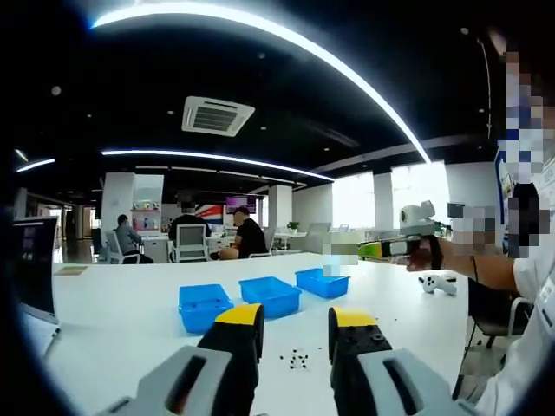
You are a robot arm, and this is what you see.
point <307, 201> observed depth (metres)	5.9
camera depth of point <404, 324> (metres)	0.3
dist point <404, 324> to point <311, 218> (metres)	5.5
